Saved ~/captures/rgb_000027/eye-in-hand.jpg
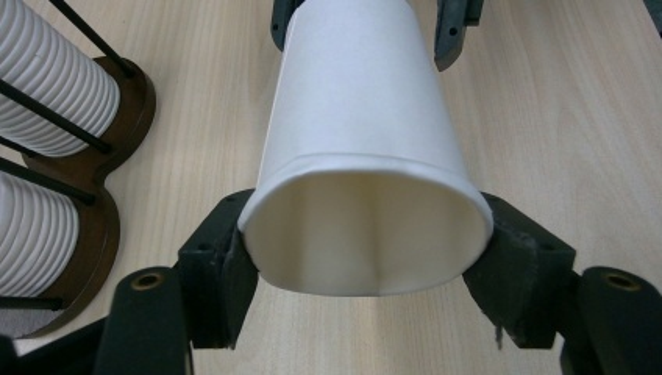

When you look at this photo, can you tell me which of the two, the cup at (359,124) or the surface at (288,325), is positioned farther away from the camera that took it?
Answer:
I think the surface at (288,325).
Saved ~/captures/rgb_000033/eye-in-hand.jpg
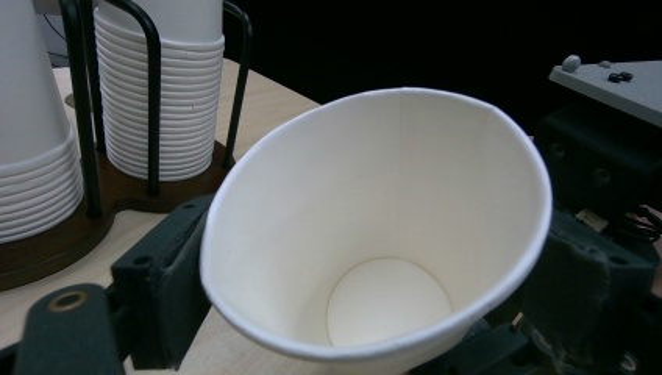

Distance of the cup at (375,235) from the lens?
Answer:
Its depth is about 11.9 cm.
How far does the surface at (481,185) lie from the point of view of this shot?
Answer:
8.4 cm or so.
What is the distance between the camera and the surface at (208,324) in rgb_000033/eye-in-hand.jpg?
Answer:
About 18.0 cm from the camera.
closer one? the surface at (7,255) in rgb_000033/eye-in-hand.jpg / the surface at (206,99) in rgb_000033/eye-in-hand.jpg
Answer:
The surface at (7,255) in rgb_000033/eye-in-hand.jpg is closest.
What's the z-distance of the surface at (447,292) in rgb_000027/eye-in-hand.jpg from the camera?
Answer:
That's 17.1 cm.
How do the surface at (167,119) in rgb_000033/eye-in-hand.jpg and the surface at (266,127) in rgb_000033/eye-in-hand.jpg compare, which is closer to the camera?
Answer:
Looks like the surface at (167,119) in rgb_000033/eye-in-hand.jpg.
